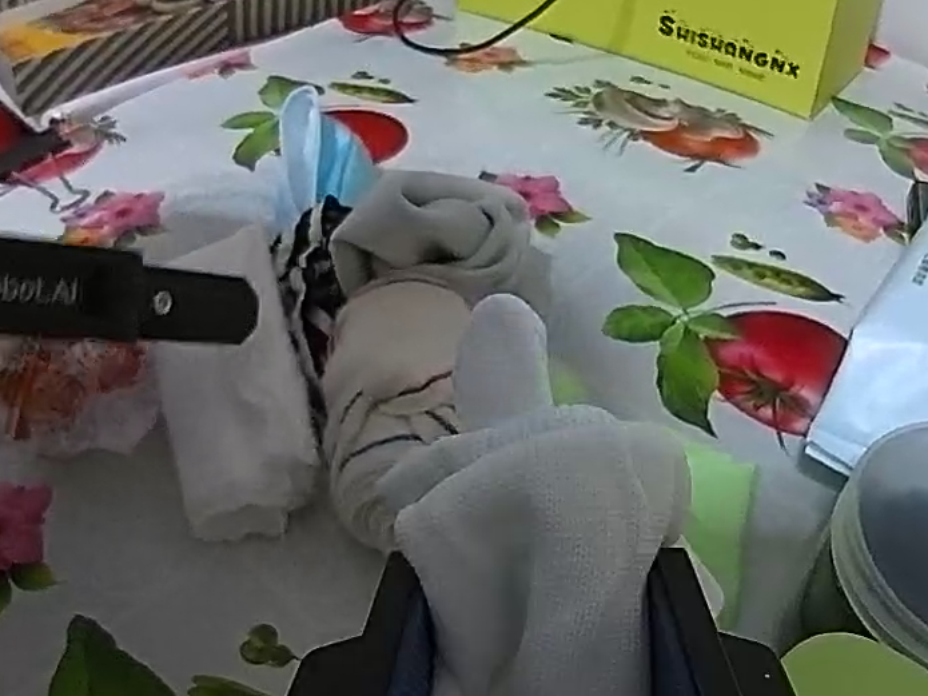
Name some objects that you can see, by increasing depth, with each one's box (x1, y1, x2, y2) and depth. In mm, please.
green cloth: [550, 361, 757, 624], 235 mm
gray rolled sock: [331, 172, 547, 306], 237 mm
black white striped cloth: [274, 198, 350, 433], 246 mm

